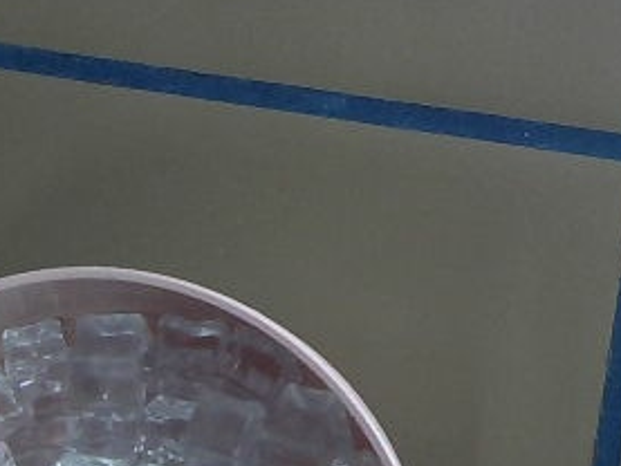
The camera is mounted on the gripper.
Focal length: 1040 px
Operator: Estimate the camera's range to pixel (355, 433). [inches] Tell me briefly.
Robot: 13.4 inches.
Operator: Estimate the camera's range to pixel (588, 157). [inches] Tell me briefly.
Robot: 14.6 inches.
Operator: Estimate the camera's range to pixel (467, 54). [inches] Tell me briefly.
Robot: 15.0 inches.
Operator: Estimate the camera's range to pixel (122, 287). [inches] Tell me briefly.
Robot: 12.9 inches.
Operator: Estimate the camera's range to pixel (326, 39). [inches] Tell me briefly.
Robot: 15.5 inches.
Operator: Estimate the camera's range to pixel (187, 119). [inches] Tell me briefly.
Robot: 16.0 inches.
